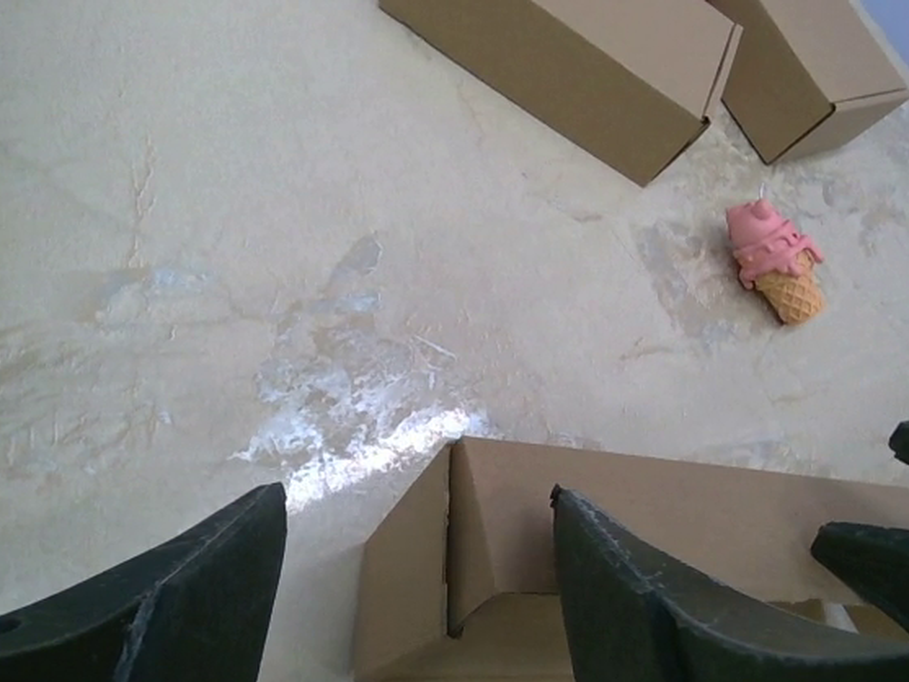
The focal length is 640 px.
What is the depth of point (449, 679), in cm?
23.5
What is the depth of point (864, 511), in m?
0.20
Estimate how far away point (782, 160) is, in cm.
41.3
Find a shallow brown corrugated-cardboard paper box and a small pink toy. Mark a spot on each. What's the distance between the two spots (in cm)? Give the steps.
Shallow brown corrugated-cardboard paper box: pixel (465, 676), depth ~ 23.7 cm
Small pink toy: pixel (777, 256), depth ~ 33.8 cm
Gap in the image plane ~ 24.6 cm
Depth gap = 33.8 - 23.7 = 10.1 cm
Distance = sqrt(gap in the image plane**2 + depth gap**2) = sqrt(24.6**2 + 10.1**2) = 26.6 cm
